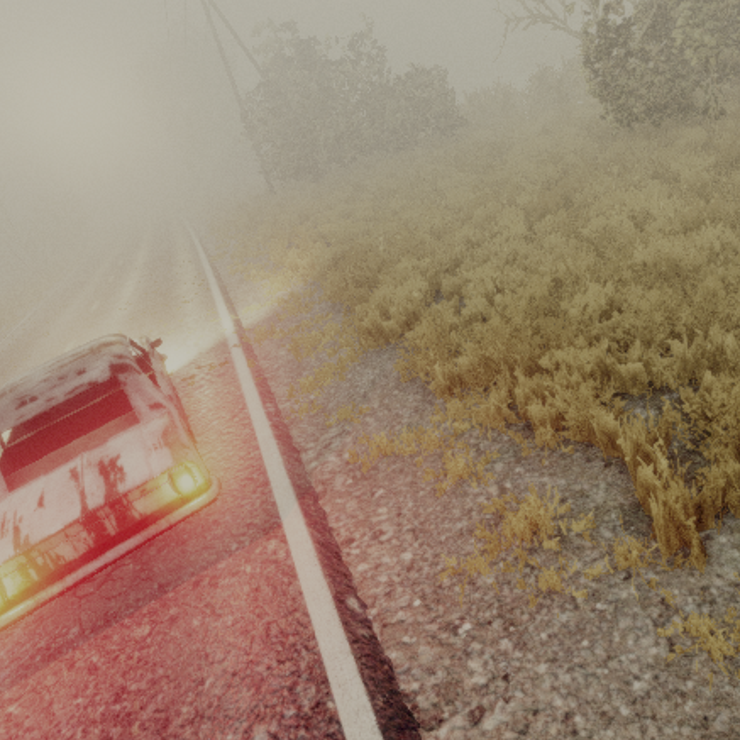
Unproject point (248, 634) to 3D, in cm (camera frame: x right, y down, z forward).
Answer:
(-78, 168, 360)

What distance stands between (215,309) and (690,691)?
34.2 feet

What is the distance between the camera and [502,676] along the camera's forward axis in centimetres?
299

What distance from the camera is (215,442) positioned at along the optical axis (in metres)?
6.06

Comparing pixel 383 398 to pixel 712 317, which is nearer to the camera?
pixel 712 317

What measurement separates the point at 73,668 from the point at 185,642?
836 millimetres

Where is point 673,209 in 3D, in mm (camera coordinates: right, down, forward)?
(3772, -2022, 6634)

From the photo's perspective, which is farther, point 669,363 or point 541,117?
point 541,117

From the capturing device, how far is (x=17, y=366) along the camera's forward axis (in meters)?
13.1

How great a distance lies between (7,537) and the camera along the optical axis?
3856 mm

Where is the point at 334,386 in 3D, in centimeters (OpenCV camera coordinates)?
(-44, 18, 664)

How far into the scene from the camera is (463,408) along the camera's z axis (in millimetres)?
5165

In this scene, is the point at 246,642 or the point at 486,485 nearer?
the point at 246,642

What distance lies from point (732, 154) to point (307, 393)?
281 inches

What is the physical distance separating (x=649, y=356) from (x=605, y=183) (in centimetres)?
542

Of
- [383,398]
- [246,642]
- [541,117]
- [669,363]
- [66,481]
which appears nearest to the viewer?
[246,642]

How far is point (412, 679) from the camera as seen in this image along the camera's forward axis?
10.2ft

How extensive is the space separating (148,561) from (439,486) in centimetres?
248

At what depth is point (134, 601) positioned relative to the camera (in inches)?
166

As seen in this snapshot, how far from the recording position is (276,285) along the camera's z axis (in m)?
11.4

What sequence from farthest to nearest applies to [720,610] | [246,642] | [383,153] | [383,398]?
[383,153], [383,398], [246,642], [720,610]

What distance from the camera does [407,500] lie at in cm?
443

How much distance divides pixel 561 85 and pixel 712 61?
34.9 feet
